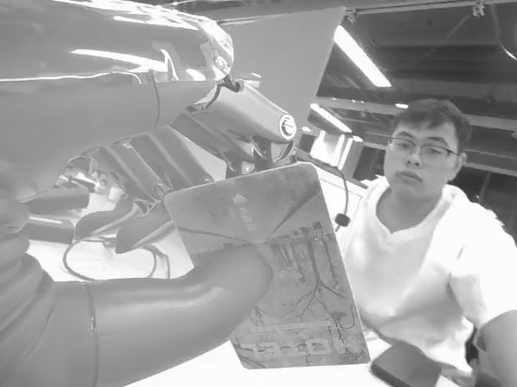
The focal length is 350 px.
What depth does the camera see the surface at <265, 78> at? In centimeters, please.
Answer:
approximately 65.9cm
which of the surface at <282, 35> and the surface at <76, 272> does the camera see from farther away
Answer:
the surface at <282, 35>
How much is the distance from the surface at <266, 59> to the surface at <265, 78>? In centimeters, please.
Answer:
approximately 4.3cm
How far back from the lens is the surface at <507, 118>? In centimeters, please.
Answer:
approximately 365.6cm
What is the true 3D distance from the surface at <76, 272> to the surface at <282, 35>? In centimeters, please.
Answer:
approximately 53.3cm
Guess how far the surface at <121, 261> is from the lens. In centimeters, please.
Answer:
approximately 57.2cm
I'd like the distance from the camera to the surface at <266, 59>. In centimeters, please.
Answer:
approximately 67.1cm
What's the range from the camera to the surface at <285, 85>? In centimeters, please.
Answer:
approximately 61.0cm
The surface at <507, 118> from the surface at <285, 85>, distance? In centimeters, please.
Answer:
approximately 409.2cm
